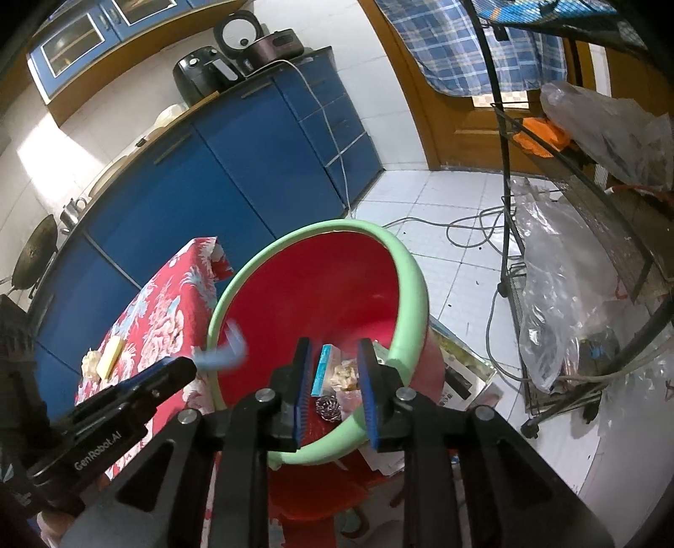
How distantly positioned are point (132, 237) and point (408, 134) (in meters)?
1.25

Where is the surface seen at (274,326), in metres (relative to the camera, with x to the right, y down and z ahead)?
(-0.085, 0.066, 0.354)

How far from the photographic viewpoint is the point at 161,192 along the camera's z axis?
616 millimetres

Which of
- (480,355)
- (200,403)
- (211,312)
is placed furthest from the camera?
(480,355)

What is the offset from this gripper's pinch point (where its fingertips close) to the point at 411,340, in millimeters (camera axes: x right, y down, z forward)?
(45, 0, 19)

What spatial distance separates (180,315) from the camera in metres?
0.28

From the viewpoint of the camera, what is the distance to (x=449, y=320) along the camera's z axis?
70.7 cm

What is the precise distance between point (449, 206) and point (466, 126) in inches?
15.44

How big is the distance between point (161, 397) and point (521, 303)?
2.386 feet

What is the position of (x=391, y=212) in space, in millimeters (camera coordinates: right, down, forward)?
(255, -306, 1131)

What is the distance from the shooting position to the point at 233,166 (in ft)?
2.53

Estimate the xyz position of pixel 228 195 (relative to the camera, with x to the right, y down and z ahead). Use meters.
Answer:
(-0.362, -0.283, 0.789)

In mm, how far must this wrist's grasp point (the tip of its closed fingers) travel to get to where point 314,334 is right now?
281

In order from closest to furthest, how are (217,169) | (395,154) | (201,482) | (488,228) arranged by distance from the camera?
(201,482)
(217,169)
(488,228)
(395,154)

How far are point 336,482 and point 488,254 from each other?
2.663 feet

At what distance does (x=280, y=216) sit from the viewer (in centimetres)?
96.8

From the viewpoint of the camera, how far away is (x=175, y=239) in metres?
0.69

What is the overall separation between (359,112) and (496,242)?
3.026ft

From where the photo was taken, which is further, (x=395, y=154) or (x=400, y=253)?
(x=395, y=154)

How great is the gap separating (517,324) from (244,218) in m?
0.90

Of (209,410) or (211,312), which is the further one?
(211,312)

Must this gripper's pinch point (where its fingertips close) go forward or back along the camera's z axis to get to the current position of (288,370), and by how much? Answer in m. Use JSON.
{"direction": "back", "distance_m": 0.033}

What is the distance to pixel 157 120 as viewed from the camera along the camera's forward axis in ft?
2.39

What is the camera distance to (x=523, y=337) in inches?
10.27

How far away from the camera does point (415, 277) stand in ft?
0.56

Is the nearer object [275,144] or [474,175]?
[275,144]

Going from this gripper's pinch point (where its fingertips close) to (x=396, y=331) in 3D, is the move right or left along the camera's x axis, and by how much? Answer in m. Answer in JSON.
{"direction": "right", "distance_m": 0.036}
